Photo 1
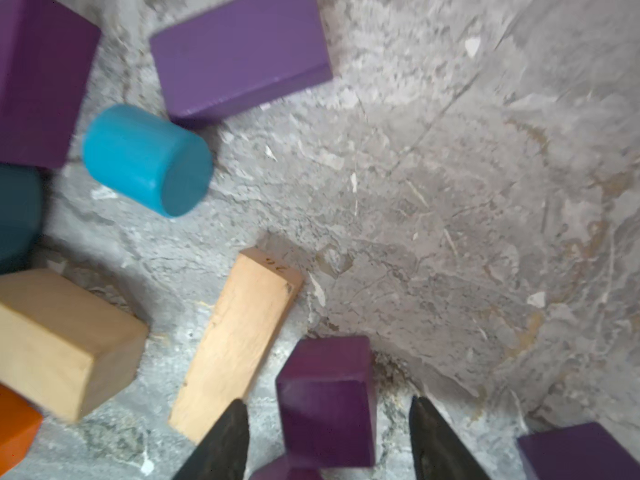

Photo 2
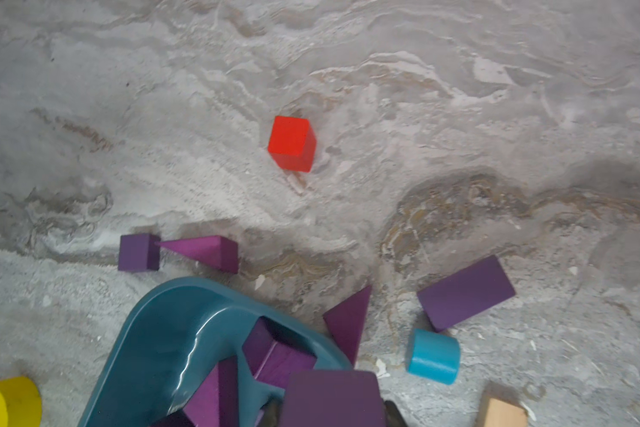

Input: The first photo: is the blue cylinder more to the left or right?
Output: Left.
